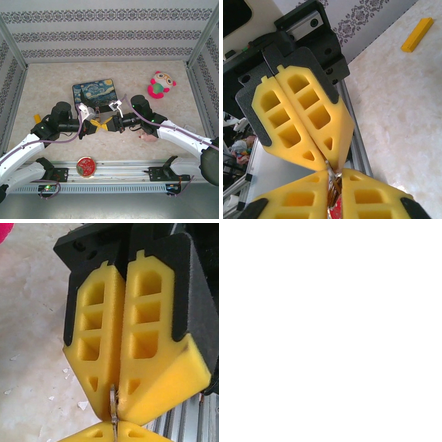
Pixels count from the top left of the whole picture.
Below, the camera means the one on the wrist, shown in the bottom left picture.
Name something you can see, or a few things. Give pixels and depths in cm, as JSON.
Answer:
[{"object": "key", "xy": [113, 408], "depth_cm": 8.8}]

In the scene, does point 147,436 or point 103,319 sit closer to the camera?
point 147,436

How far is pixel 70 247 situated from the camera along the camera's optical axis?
13.0 cm

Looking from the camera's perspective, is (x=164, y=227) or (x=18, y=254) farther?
(x=18, y=254)

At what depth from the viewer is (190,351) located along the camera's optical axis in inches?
3.17

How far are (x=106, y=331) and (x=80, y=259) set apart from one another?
0.176 ft

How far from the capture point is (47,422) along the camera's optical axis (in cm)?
30.0

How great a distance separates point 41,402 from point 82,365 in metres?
0.24

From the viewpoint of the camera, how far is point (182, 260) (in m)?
0.09

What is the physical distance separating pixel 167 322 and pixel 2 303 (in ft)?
1.23

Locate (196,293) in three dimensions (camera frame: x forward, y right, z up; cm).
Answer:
(8.7, 3.0, 1.4)

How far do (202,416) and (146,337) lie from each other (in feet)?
1.11

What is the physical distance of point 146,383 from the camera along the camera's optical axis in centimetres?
8.5

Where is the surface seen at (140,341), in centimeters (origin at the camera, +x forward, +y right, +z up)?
(9.3, 1.2, -0.3)

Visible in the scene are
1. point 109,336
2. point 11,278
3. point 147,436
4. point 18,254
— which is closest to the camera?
point 147,436

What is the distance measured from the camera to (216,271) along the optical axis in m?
0.12

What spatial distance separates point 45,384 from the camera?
0.33 m

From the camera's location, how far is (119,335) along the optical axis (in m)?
0.10
